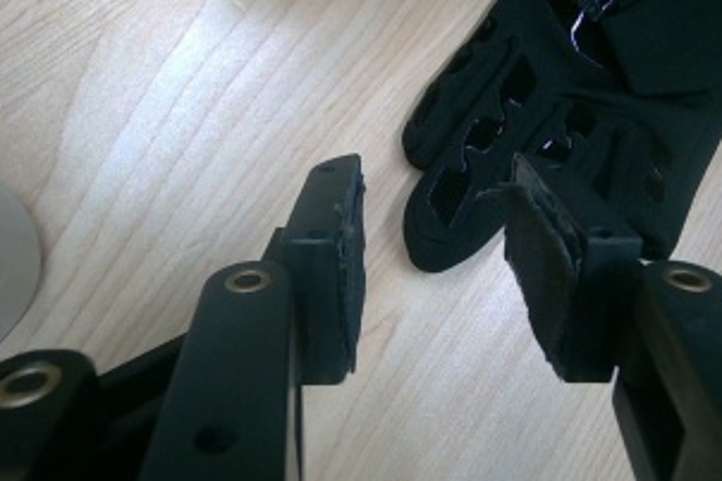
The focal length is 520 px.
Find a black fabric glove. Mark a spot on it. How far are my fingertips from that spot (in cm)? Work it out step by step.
Where the fingertips would meet: at (424, 185), depth ≈ 10.8 cm
Black fabric glove: at (603, 72), depth ≈ 18.7 cm
Ahead = object depth - fingertip depth = 18.7 - 10.8 = 7.9 cm
Right of the fingertips ≈ 6.8 cm
Down from the fingertips ≈ -4.4 cm
Distance = √(ahead² + right² + down²) = √(7.9² + 6.8² + (-4.4)²) = 11.3 cm
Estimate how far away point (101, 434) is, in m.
0.06
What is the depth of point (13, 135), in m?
0.16
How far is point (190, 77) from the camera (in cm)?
17.4
